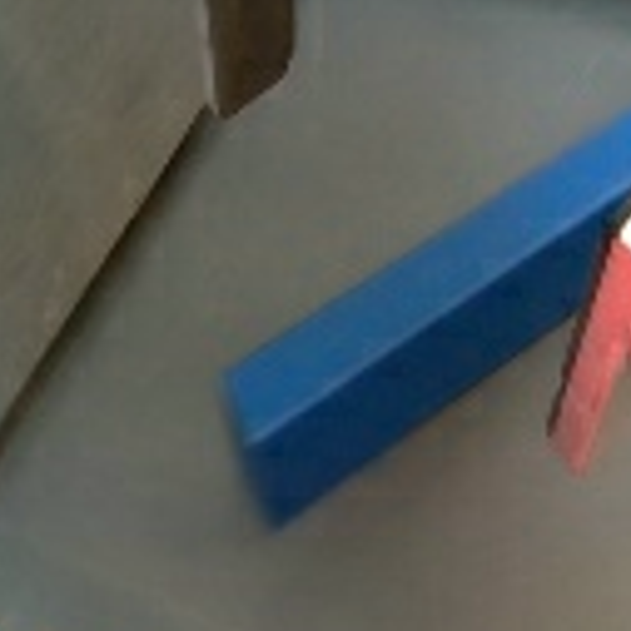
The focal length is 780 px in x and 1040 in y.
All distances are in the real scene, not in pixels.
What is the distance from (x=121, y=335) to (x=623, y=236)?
0.182 metres

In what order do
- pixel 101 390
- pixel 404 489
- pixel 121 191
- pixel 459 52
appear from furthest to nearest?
pixel 459 52 → pixel 121 191 → pixel 101 390 → pixel 404 489

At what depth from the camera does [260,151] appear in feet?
0.968

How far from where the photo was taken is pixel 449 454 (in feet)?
0.716

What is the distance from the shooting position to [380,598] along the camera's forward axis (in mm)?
198

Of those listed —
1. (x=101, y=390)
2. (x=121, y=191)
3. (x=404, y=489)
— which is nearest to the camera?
(x=404, y=489)

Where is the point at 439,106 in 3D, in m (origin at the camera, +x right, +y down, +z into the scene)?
(0.048, -0.059, 0.299)

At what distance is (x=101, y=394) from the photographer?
242mm

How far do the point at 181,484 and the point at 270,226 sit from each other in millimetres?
82

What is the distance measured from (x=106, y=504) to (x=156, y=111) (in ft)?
0.377

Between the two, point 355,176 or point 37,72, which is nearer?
point 37,72

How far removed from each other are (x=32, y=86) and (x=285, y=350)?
0.117m

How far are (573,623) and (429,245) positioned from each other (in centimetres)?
8.4

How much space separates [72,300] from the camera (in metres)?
0.251

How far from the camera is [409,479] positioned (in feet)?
0.706

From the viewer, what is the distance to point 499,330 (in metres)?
0.221

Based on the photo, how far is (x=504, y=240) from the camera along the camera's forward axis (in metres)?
0.214

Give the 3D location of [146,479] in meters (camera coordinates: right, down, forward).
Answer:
(-0.048, 0.036, 0.224)

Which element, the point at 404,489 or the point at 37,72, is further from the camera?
the point at 37,72

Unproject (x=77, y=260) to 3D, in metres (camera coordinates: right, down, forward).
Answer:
(-0.076, -0.013, 0.254)

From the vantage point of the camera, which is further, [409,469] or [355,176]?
[355,176]

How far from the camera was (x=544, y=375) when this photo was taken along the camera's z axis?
23.0 cm

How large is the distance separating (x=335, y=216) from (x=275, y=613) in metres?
0.114
